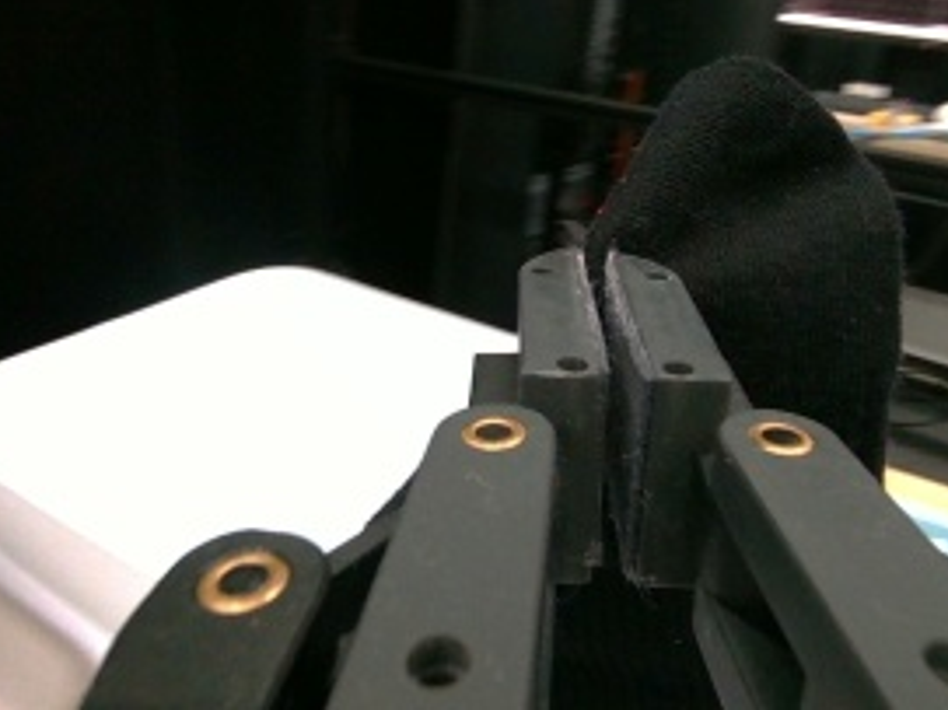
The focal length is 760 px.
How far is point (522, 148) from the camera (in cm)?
165.8
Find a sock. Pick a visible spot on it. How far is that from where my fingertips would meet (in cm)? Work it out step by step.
Where the fingertips would meet: at (590, 334), depth ≈ 11.2 cm
Sock: at (750, 201), depth ≈ 14.2 cm
Ahead = object depth - fingertip depth = 14.2 - 11.2 = 3.0 cm
Right of the fingertips ≈ 3.2 cm
Down from the fingertips ≈ -2.3 cm
Total distance = √(ahead² + right² + down²) = √(3.0² + 3.2² + (-2.3)²) = 5.0 cm
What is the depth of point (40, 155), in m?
1.230
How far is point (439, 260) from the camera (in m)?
1.641
